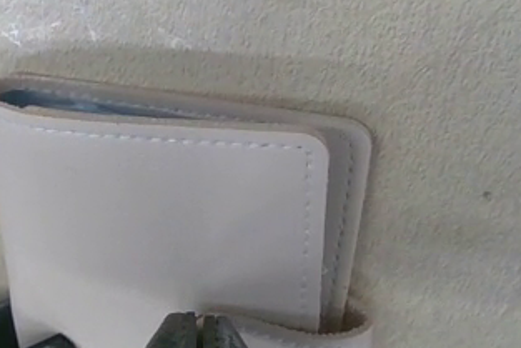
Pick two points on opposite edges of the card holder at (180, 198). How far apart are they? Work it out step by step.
Real span ≈ 8.0 cm
Opposite edges: (3, 248), (356, 237)
Apparent span = √((356 - 3)² + (248 - 237)²) = 353 px
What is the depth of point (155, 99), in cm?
14.8
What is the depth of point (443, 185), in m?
0.144
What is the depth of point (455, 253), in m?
0.151
